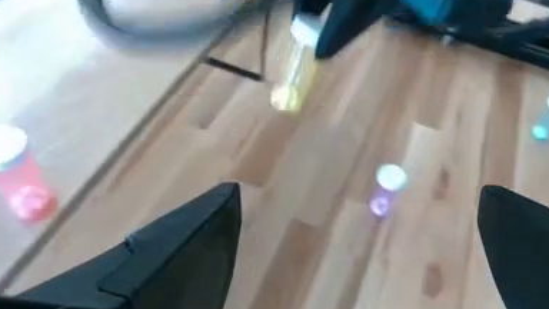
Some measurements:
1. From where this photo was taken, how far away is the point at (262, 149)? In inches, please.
Roughly 21.1 in.
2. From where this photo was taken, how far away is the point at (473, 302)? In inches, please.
Roughly 17.0 in.
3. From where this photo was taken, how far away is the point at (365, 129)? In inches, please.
Roughly 22.1 in.
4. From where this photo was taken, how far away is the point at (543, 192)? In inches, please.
Roughly 20.2 in.
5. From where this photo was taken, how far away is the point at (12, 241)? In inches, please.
Roughly 11.7 in.
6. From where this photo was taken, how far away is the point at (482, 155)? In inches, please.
Roughly 21.4 in.
